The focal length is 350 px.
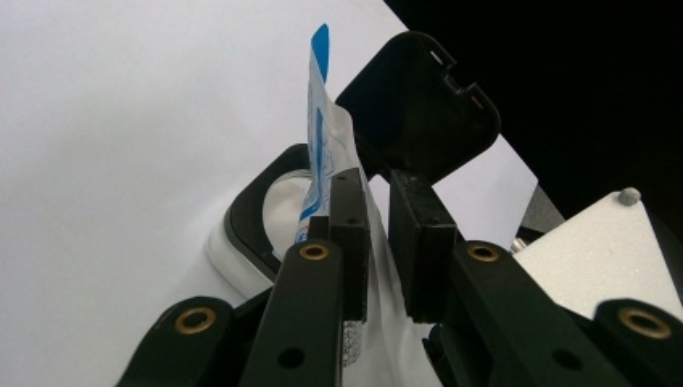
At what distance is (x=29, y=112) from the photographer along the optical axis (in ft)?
0.695

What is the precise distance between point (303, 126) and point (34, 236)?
0.648ft

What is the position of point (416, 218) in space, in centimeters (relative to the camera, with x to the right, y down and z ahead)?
(1.8, 0.6, 8.3)

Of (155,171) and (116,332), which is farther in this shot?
(155,171)

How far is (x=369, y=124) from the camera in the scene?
19.5cm

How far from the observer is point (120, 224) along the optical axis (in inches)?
8.43

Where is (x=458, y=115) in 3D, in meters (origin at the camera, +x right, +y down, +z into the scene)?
(0.058, -0.039, 0.173)

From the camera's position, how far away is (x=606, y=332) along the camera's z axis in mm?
59

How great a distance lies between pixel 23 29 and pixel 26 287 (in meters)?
0.167

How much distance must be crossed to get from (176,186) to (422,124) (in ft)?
0.551

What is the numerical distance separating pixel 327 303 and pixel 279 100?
10.61 inches

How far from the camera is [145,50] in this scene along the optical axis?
261 mm

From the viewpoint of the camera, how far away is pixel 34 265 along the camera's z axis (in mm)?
188

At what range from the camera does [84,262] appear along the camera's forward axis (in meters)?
0.199

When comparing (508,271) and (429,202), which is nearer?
(508,271)

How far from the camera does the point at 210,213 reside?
0.798 feet

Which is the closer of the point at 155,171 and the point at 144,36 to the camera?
the point at 155,171
